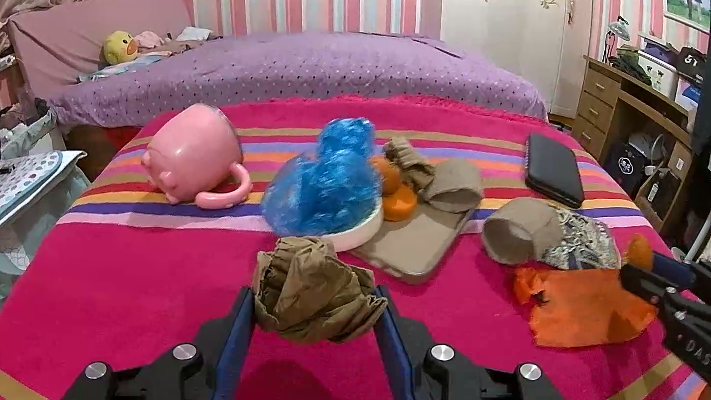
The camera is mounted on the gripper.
Give the depth of the blue plastic wad at (326, 180) relative to the camera. Reply in plain English.

Close to 7.2 inches.

How wide is the crumpled brown wad at (314, 295), for grasping purposes? Reply in plain English.

Probably around 1.8 inches.

Of the two, the striped blanket at (122, 300) and the pink pig mug at (192, 155), which is closest to the camera? Reply in plain English.

The striped blanket, it seems.

Work out how far the black case at (554, 171) is from the brown board at (411, 245). Reply in plain English.

~9.3 inches

Which one is closer to the lens, the brown board at (411, 245) or the black case at (554, 171), in this image? Reply in plain English.

Pretty sure it's the brown board.

Of the white dish at (357, 234) and the crumpled brown wad at (314, 295), which is a longer way from the camera? Reply in plain English.

the white dish

